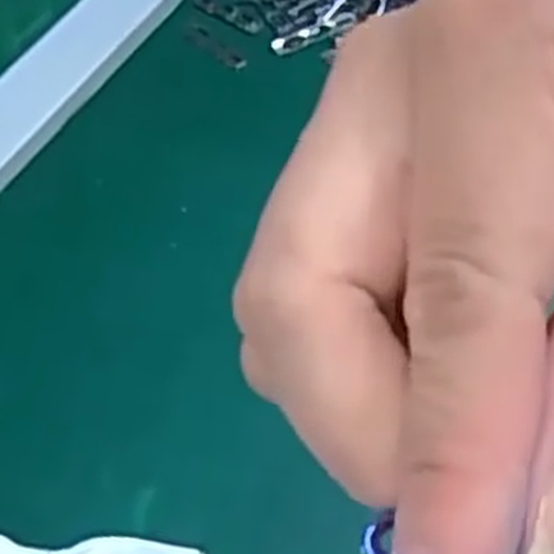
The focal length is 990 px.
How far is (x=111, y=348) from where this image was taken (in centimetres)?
36.9

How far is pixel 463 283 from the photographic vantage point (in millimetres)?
124

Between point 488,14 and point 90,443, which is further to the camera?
point 90,443

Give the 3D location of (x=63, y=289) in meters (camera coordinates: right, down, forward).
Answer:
(-0.078, 0.004, 0.384)

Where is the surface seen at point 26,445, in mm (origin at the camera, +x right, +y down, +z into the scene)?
(-83, 56, 357)

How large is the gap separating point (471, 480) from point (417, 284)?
26 mm

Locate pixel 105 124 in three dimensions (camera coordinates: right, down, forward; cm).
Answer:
(-7.5, -6.8, 44.9)

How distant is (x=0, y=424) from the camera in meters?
0.363

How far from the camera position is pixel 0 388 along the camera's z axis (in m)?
0.370

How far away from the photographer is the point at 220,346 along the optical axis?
36.0 centimetres

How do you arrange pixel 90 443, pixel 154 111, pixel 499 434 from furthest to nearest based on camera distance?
1. pixel 154 111
2. pixel 90 443
3. pixel 499 434

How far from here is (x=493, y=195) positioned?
0.125 metres

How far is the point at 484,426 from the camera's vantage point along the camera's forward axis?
12.0cm

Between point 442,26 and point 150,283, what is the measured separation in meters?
0.265

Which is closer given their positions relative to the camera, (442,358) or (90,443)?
(442,358)

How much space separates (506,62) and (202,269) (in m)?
0.267

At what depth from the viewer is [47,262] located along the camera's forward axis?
0.395 m

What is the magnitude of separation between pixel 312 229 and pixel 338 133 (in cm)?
1.7

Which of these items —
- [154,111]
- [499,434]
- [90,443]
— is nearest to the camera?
[499,434]

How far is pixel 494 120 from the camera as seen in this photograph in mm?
128

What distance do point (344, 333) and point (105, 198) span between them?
0.297 metres

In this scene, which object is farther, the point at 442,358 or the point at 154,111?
the point at 154,111
